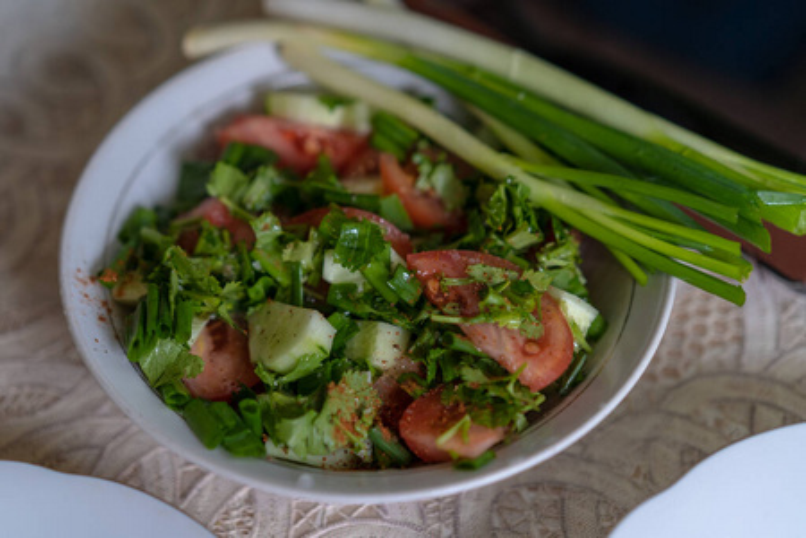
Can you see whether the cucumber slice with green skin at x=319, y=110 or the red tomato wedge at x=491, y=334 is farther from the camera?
The cucumber slice with green skin is the farther one.
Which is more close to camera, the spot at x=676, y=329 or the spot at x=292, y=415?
The spot at x=292, y=415 is nearer.
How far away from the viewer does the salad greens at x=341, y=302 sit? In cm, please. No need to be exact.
The camera is 32 centimetres from the salad greens at x=341, y=302.
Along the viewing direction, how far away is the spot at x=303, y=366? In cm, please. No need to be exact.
About 31 centimetres.
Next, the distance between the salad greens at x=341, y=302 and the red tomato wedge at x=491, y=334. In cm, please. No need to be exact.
Best guess: 5 centimetres.
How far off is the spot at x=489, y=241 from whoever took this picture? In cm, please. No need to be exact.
Estimated at 33 centimetres.
